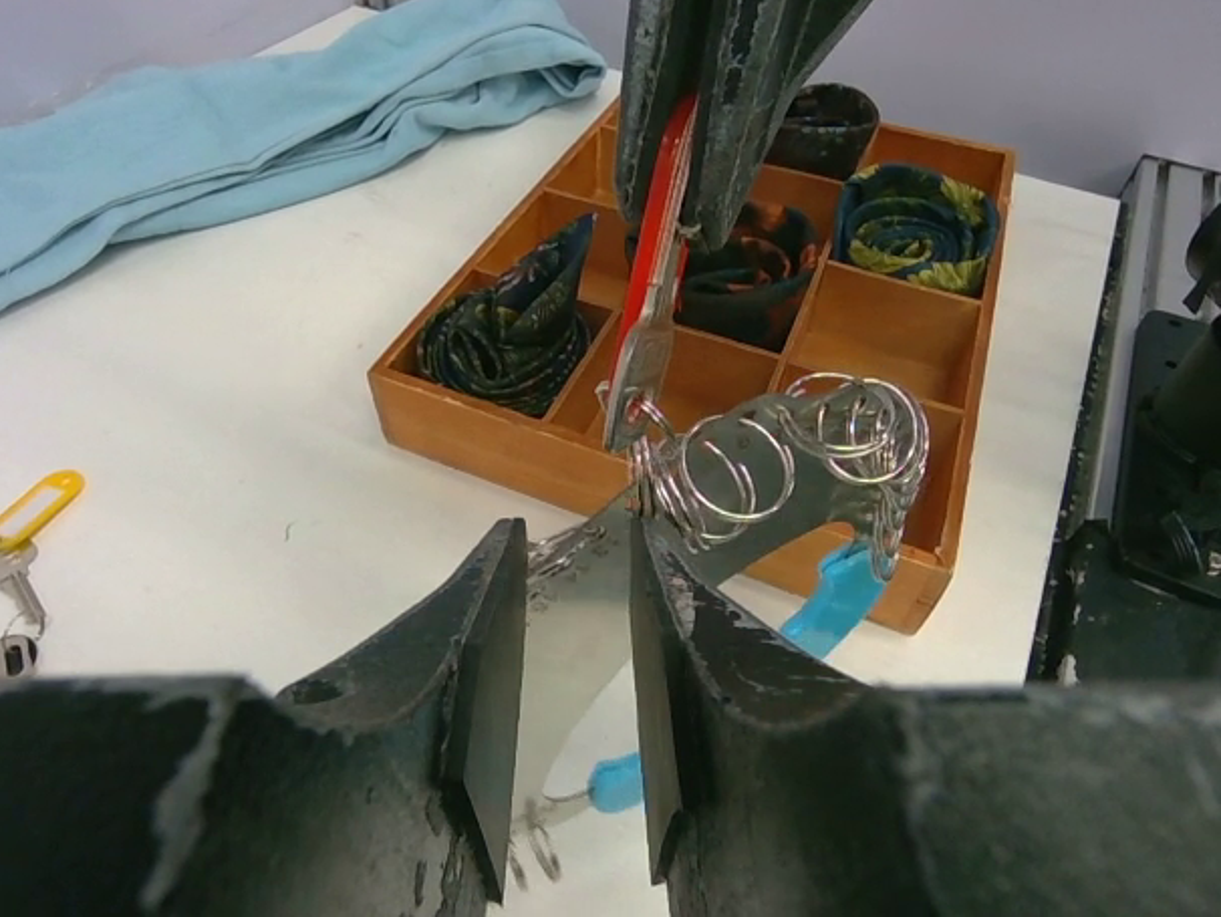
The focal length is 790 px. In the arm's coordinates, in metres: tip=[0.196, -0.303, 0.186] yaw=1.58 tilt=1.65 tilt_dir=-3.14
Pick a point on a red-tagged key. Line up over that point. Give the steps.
Red-tagged key: at (651, 252)
Where the gripper would land: (578, 590)
Offset right in the picture ≈ 0.012 m
Offset up in the picture ≈ 0.006 m
Picture right, in the arm's axes = (cos(yaw), sin(yaw)) = (cos(1.58), sin(1.58)) = (-0.009, 1.000)
Picture up, in the arm's axes = (-sin(yaw), cos(yaw)) = (-1.000, -0.009)
Move = offset right × picture right + offset up × picture up = 0.012 × (-0.009, 1.000) + 0.006 × (-1.000, -0.009) = (-0.006, 0.012) m
Goal = tip + move = (0.196, -0.303) + (-0.006, 0.012) = (0.190, -0.291) m
Length of the move = √((-0.006)² + 0.012²) = 0.013 m
Lined up before moving (within 0.02 m)? 0.013 < 0.02, so yes
